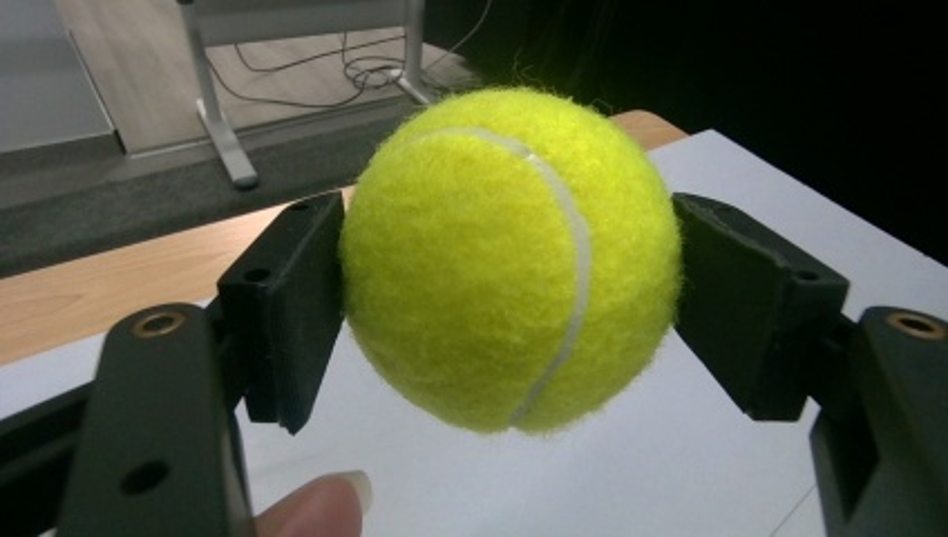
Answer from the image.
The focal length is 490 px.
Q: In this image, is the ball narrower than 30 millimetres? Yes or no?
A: No
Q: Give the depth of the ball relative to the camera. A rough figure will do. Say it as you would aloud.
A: Eighty-one millimetres
